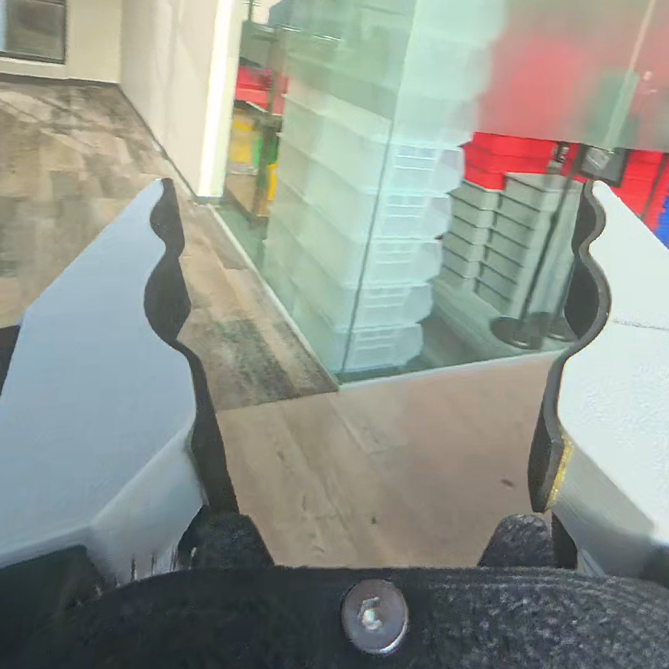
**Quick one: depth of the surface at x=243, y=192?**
Around 3411 mm.

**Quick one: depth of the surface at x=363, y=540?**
Around 1467 mm.

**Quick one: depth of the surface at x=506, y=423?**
Around 1948 mm.

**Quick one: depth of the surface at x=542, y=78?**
Around 1681 mm.

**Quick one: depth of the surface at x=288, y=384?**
Around 1966 mm.

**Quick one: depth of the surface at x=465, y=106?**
Around 1642 mm.

